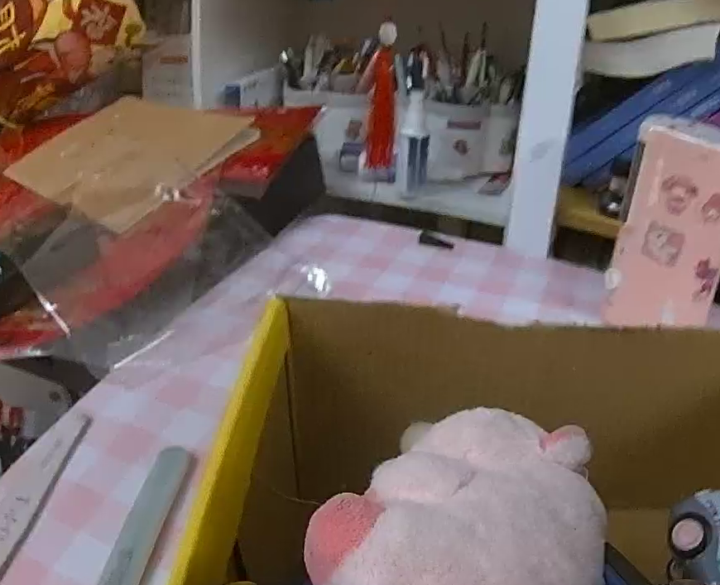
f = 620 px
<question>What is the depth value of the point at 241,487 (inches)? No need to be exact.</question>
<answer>Roughly 7 inches.</answer>
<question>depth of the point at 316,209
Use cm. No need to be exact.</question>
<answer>Roughly 64 centimetres.</answer>
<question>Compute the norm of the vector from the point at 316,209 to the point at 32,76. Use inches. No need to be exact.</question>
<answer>Roughly 16 inches.</answer>
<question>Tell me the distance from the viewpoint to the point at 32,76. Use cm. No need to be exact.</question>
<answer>Roughly 65 centimetres.</answer>
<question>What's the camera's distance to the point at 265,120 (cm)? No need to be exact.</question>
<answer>Roughly 63 centimetres.</answer>
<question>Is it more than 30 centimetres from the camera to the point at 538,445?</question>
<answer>No.</answer>
